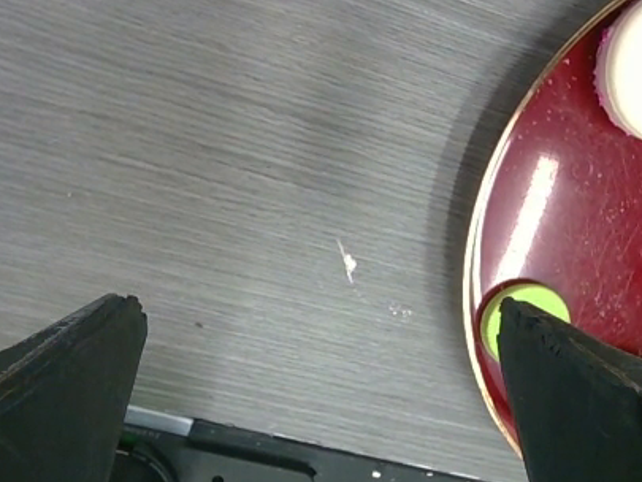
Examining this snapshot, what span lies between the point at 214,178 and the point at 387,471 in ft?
0.59

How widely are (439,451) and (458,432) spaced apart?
1.5cm

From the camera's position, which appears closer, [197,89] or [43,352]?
[43,352]

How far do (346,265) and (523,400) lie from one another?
0.18 m

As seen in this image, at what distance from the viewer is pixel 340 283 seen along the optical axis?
0.31 m

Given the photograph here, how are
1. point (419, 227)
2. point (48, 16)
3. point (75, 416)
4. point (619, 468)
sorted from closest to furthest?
point (619, 468)
point (75, 416)
point (48, 16)
point (419, 227)

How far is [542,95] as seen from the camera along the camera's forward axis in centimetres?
28.9

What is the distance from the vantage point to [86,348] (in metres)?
0.12

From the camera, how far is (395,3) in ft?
0.91

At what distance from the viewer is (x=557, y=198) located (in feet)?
0.99

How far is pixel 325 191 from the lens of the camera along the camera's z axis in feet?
0.97

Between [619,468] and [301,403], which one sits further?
[301,403]

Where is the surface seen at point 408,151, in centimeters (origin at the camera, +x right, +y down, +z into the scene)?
(4.1, -4.3, 29.5)

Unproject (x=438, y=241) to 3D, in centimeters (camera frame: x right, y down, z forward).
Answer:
(5.8, 0.0, 30.7)

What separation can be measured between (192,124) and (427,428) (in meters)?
0.20

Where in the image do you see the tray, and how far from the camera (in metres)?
(584, 218), 0.306 metres

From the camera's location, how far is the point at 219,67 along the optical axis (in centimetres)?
27.8

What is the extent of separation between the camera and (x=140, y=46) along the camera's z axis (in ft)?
0.90
